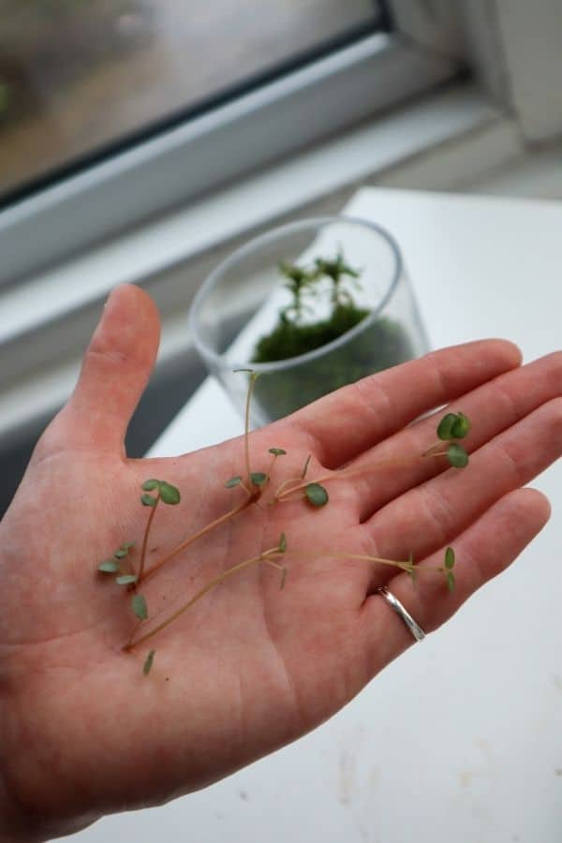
width across the glass terrarium near x=306, y=314: 3.0 in.
the silver ring near x=402, y=613 overall length: 0.7 in.
front-most of the glass terrarium near x=306, y=314, the silver ring near x=402, y=613: The silver ring.
